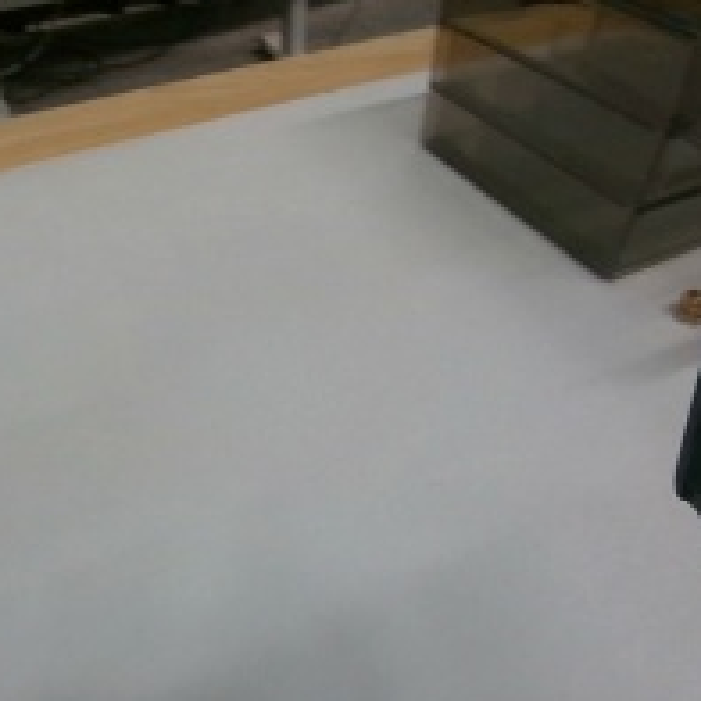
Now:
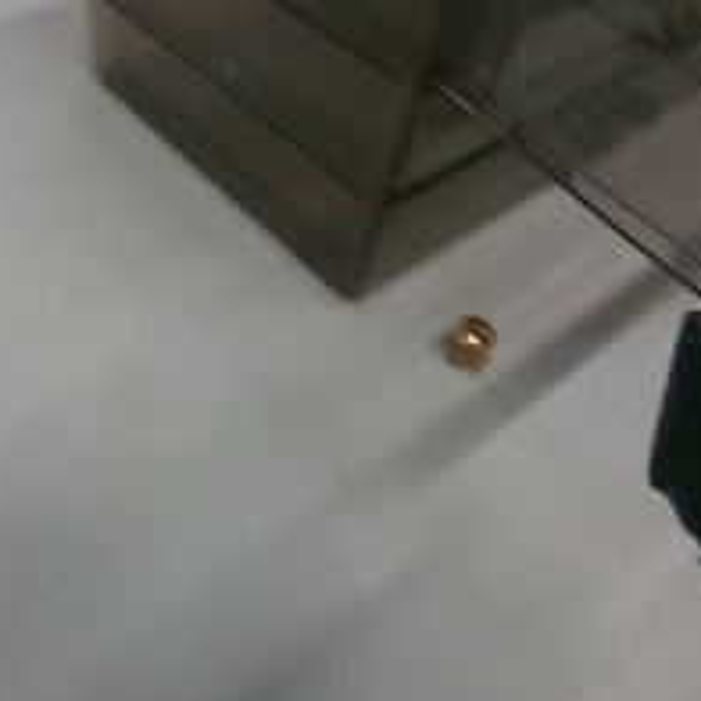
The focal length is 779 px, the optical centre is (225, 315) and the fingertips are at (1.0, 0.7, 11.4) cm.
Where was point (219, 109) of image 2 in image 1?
[518, 160]
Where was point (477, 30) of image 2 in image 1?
out of view
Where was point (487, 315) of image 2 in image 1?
out of view
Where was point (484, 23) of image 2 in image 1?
out of view
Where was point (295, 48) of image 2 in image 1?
[581, 117]
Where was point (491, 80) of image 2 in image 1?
out of view
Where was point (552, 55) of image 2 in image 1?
out of view
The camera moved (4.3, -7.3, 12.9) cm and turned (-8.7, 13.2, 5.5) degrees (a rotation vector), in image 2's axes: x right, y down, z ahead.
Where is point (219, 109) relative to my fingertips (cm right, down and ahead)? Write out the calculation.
In image 1: (518, 160)
Lens distortion: small
With the camera's turn undone = (518, 160) rotated by (8.7, -13.2, -5.5) degrees = (313, 25)
Shift in x = 313 − 219 = 94 px
Pixels from centre = 313 − 225 = 88 px
Depth = (focal length × move right − pixels from centre × move ahead) ÷ shift = (779 × 4.3 − 88 × 12.9) ÷ 94 = (3349.7 − 1135.2) ÷ 94 = 2214.5 ÷ 94 = 23.6 cm
Right of the camera = (x − centre x) × depth ÷ focal length = (219 − 225) × 23.6 ÷ 779 = -0.2 cm
Down from the camera = (y − centre y) × depth ÷ focal length = (109 − 315) × 23.6 ÷ 779 = -6.2 cm
Offset = (right, down, depth) − fingertips = (-0.2, -6.2, 23.6) − (1.0, 0.7, 11.4) = (-1.2, -6.9, 12.2) cm
Would the fingertips close on that exact spot? no
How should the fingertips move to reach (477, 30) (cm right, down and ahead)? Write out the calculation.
In image 1: out of view, so can't triangulate
Depth ≈ 15.4 cm
Right of the camera = (x − centre x) × depth ÷ focal length = (477 − 225) × 15.4 ÷ 779 = 5.0 cm
Down from the camera = (y − centre y) × depth ÷ focal length = (30 − 315) × 15.4 ÷ 779 = -5.6 cm
Offset = (right, down, depth) − fingertips = (5.0, -5.6, 15.4) − (1.0, 0.7, 11.4) = (4.0, -6.3, 4.0) cm
Would the fingertips close on that exact spot? no
